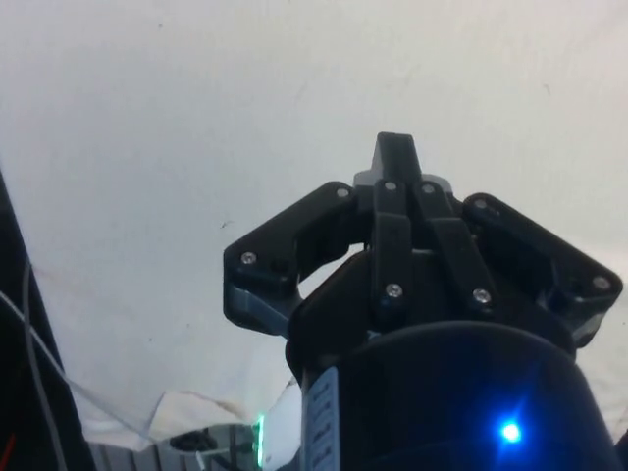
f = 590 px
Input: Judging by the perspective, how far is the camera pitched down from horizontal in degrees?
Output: 53
